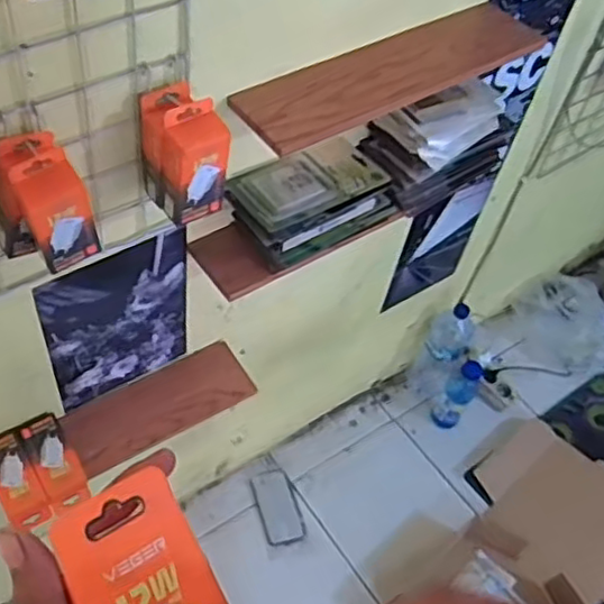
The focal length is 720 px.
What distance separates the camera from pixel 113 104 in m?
0.67

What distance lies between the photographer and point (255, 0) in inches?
27.42

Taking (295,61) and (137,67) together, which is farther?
(295,61)

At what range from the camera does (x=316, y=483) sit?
1.58m

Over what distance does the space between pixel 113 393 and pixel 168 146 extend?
0.46 meters

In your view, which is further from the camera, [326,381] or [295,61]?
[326,381]

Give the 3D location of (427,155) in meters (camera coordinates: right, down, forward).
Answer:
(0.146, -0.176, 0.886)

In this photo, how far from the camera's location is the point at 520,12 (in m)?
1.00

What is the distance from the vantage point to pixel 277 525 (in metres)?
1.51

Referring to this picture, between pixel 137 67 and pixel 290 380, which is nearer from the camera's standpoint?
pixel 137 67

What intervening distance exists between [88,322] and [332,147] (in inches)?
15.04

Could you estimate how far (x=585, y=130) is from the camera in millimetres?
1407

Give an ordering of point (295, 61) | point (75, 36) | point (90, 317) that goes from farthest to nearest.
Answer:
1. point (90, 317)
2. point (295, 61)
3. point (75, 36)

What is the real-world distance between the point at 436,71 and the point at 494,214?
0.70 m

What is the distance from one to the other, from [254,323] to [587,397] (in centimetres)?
99.8

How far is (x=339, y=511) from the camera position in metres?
1.56

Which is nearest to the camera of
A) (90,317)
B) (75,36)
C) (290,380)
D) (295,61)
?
(75,36)

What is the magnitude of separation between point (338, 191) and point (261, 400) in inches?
26.82

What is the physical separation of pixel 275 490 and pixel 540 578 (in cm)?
53.2

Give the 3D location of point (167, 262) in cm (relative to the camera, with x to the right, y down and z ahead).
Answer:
(-17.1, -5.1, 89.6)

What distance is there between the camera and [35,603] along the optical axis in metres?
0.26

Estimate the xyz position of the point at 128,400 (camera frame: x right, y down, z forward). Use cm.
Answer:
(-25.0, 14.1, 101.4)

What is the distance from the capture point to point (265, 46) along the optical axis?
0.75m
